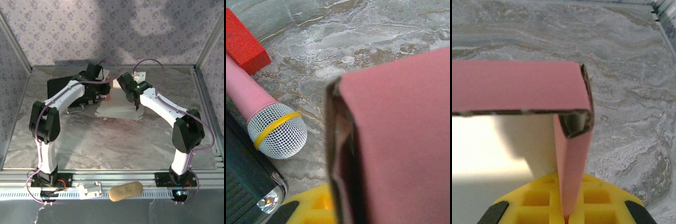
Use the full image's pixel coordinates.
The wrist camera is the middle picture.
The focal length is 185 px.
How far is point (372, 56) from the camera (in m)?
0.256
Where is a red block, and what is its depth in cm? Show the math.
Pixel: (238, 40)
Edge pixels: (226, 51), (249, 31)
Apparent size = sqrt((249 - 226)^2 + (51 - 31)^2) = 30 px
True size: about 3.1 cm
Distance from the camera = focal length * true size / apparent size = 185 * 3.1 / 30 = 19.1 cm
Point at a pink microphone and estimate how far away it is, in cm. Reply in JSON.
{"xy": [278, 136], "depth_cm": 16.6}
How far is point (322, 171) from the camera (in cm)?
21.6
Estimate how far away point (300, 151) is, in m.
0.214
